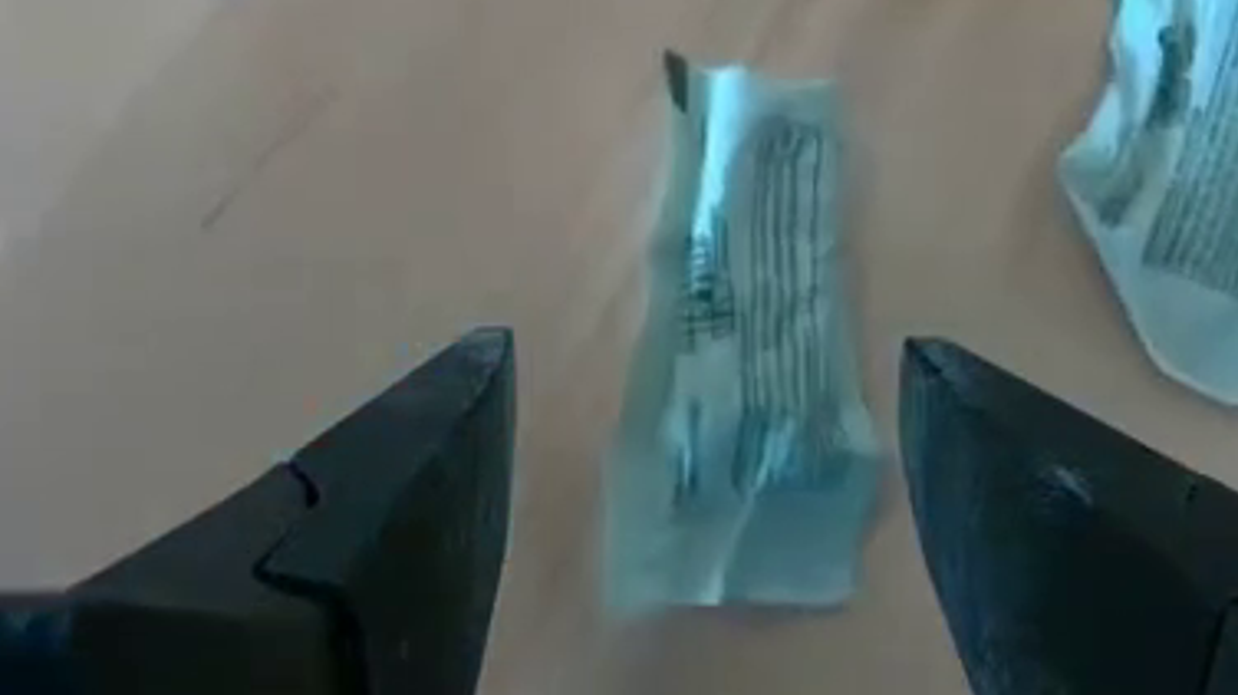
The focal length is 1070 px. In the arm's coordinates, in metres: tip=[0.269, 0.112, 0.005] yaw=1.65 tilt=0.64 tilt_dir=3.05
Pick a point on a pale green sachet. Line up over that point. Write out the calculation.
Pale green sachet: pixel (739, 462)
Spot straight below the gripper: (716, 398)
Gap right in the picture ≈ 0.003 m
Gap up in the picture ≈ -0.006 m
Picture right, in the arm's axes = (cos(yaw), sin(yaw)) = (cos(1.65), sin(1.65)) = (-0.079, 0.997)
Picture up, in the arm's axes = (-sin(yaw), cos(yaw)) = (-0.997, -0.079)
Move = gap right × picture right + gap up × picture up = 0.003 × (-0.079, 0.997) + (-0.006) × (-0.997, -0.079) = (0.006, 0.003) m
Goal = tip + move = (0.269, 0.112) + (0.006, 0.003) = (0.275, 0.115) m
Length of the move = √(0.006² + 0.003²) = 0.007 m
Lined up before moving (within 0.02 m)? 0.007 < 0.02, so yes
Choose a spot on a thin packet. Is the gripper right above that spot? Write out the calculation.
Thin packet: pixel (1170, 159)
Spot straight below the gripper: (716, 398)
Gap right in the picture ≈ 0.058 m
Gap up in the picture ≈ 0.030 m
Picture right, in the arm's axes = (cos(yaw), sin(yaw)) = (cos(1.65), sin(1.65)) = (-0.079, 0.997)
Picture up, in the arm's axes = (-sin(yaw), cos(yaw)) = (-0.997, -0.079)
Move = gap right × picture right + gap up × picture up = 0.058 × (-0.079, 0.997) + 0.030 × (-0.997, -0.079) = (-0.034, 0.055) m
Goal = tip + move = (0.269, 0.112) + (-0.034, 0.055) = (0.235, 0.167) m
Length of the move = √((-0.034)² + 0.055²) = 0.065 m
Lined up (within 0.02 m)? 0.065 ≥ 0.02, so no
